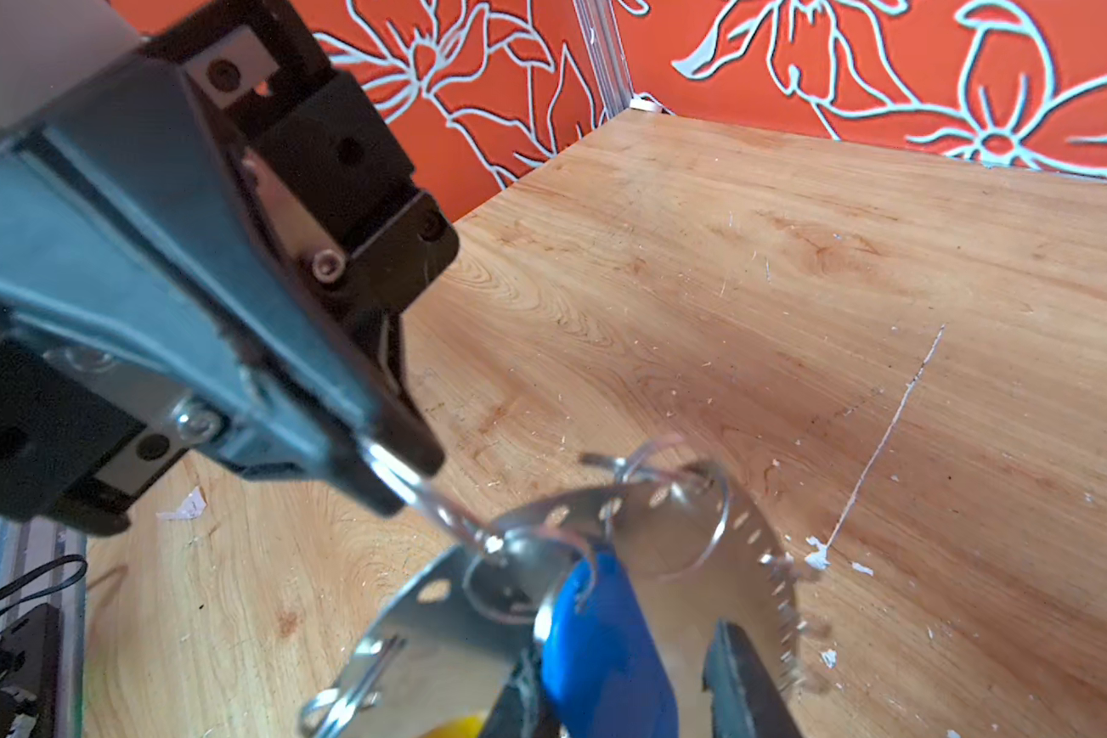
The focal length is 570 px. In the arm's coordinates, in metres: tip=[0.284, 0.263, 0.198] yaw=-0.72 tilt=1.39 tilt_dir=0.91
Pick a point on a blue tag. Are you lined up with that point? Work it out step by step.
Blue tag: at (614, 709)
Where the gripper would land if lowered vertically: (629, 655)
Error right in the image ≈ 0.000 m
Error up in the image ≈ -0.011 m
Image right, in the arm's axes = (cos(yaw), sin(yaw)) = (cos(-0.72), sin(-0.72)) = (0.752, -0.659)
Image up, in the arm's axes = (-sin(yaw), cos(yaw)) = (0.659, 0.752)
Move = error right · image right + error up · image up = 0.000 · (0.752, -0.659) + (-0.011) · (0.659, 0.752) = (-0.007, -0.008) m
Goal = tip + move = (0.284, 0.263) + (-0.007, -0.008) = (0.277, 0.255) m
Length of the move = √((-0.007)² + (-0.008)²) = 0.011 m
Lined up (within 0.02 m)? 0.011 < 0.02, so yes
